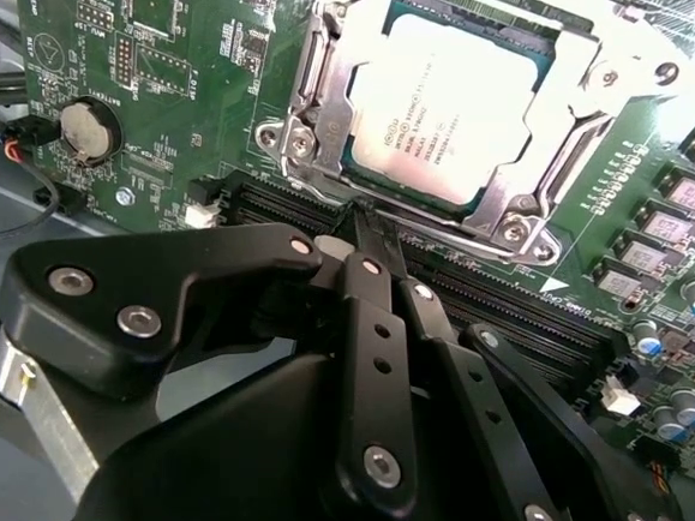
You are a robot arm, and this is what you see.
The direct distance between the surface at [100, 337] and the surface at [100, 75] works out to 131mm.
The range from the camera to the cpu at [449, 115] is 129mm.
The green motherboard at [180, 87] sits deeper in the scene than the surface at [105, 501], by 103mm.
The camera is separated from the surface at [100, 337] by 67mm.
